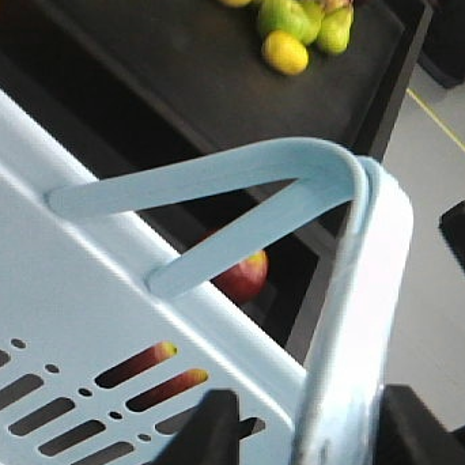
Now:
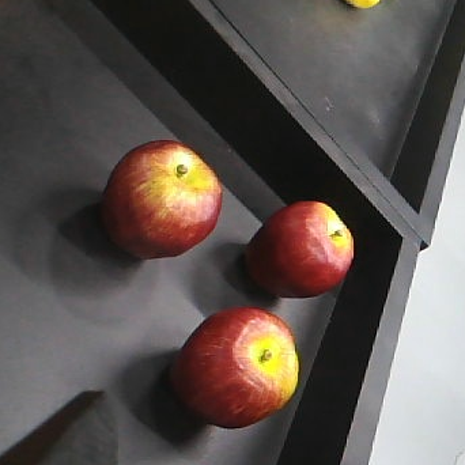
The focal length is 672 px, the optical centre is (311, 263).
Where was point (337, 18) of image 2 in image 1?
[267, 83]
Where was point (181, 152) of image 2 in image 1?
hidden
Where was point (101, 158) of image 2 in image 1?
hidden
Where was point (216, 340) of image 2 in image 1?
hidden
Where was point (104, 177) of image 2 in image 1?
hidden
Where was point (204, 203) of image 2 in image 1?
hidden
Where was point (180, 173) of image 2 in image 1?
hidden
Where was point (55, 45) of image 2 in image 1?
hidden
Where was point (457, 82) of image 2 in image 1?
[378, 128]
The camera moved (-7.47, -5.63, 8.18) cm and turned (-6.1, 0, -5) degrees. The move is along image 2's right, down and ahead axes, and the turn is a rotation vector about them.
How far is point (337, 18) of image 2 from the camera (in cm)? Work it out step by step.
Match in image 1: (267, 83)
Lens distortion: small
Corrected for the turn = (267, 83) rotated by (6.1, 0, 5) degrees = (285, 1)
Shift in x = 285 - 337 = -52 px
Pixels from centre = 285 - 311 = -26 px
Depth = (focal length · move right - pixels from centre · move ahead) / shift = (672 · (-7.47) - (-26) · 8.18) / (-52) = (-5019.84 - (-212.68)) / (-52) = -4807.16 / (-52) = 92.4 cm
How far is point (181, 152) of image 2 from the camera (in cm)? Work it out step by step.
Match in image 1: hidden, so can't triangulate
Depth ≈ 45.9 cm
